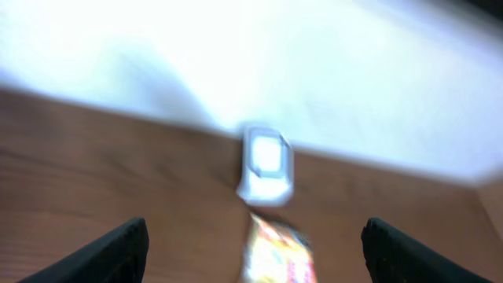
What forward advance puts the fingertips level with the bag at column 280, row 253? Answer in a sentence. It's 24.1 centimeters.
Find the gripper displacement, left-right and up-down in the camera view, that aligns it with the bag at column 280, row 253. Tell me briefly. About 4.8 centimeters to the right and 29.5 centimeters down.
In this image, how far are the gripper's fingertips from the scanner at column 266, row 162? Tell me briefly. Roughly 39.9 centimeters.
